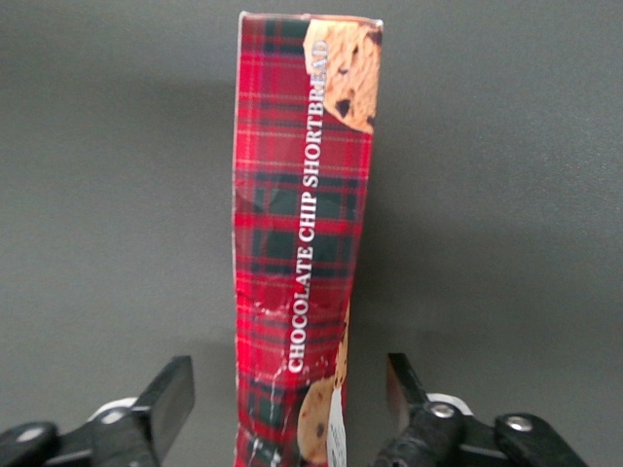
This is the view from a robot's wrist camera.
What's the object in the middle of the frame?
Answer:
a chocolate chip shortbread box
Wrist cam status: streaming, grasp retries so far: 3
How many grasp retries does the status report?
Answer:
3 retries
From this vantage point, how far off is the point at x=257, y=178, in cm? Tell me briefly.
Answer:
It's about 10.8 cm away.
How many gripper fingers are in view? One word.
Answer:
two
From where this photo was taken, how far away is the point at x=109, y=224, in cm? Tell me briefly.
Answer:
18.8 cm, roughly.
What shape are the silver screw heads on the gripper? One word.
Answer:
round
How far back from the lens is the box at x=303, y=233, in cm? Tell me briefly.
Answer:
About 11.0 cm.
